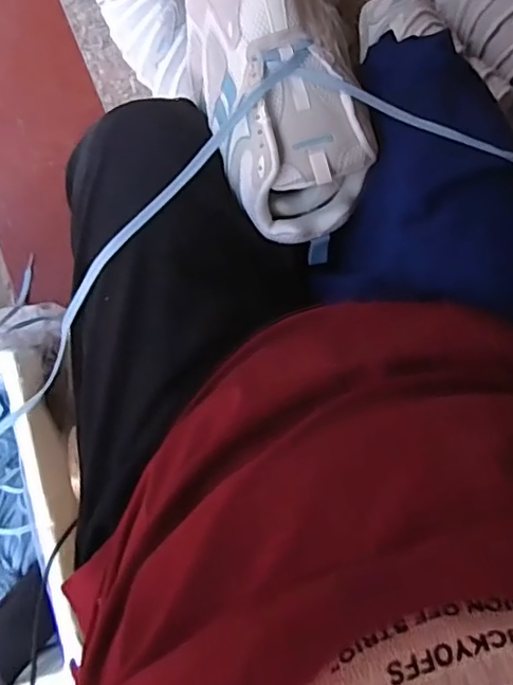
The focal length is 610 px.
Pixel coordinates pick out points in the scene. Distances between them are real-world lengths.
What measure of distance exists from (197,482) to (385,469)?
115 millimetres

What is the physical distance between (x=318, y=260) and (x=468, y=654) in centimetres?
31.9

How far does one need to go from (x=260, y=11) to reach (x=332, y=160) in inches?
5.08

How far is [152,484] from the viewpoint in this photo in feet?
1.294

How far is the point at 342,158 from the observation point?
42.5 centimetres

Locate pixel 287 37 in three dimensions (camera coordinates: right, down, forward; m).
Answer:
(0.024, -0.234, 0.425)

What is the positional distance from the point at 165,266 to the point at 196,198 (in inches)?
2.21

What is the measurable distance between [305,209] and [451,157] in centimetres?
12.1

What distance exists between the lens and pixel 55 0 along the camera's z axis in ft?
2.993

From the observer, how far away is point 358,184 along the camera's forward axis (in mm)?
471

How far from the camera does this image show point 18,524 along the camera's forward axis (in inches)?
29.59

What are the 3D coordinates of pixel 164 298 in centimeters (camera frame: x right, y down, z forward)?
(-6.4, -3.6, 43.8)

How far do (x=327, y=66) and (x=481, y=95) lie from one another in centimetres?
15.2

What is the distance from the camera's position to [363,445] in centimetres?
31.0

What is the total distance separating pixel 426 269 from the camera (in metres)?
0.425

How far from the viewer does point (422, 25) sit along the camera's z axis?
2.428ft

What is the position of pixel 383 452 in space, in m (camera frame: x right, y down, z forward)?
(0.059, 0.046, 0.302)

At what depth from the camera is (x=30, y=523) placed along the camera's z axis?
0.744 m
